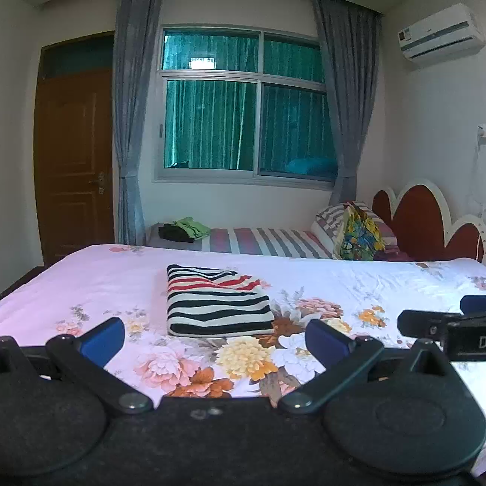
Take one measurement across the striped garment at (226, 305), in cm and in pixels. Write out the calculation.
Actual size ≈ 22.2 cm
Endpoints: (166, 299), (271, 310)
Size in pixels = √((271 − 166)² + (310 − 299)²) = 106 px
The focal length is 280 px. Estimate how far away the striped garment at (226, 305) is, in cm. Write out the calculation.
Distance from the camera = focal length × actual size ÷ size in pixels = 280 × 22.2 ÷ 106 = 58.6 cm
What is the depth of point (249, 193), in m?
2.226
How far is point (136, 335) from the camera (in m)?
0.516
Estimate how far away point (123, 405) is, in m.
0.057
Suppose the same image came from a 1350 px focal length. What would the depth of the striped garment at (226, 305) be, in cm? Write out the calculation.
Distance from the camera = focal length × actual size ÷ size in pixels = 1350 × 22.2 ÷ 106 = 282.7 cm
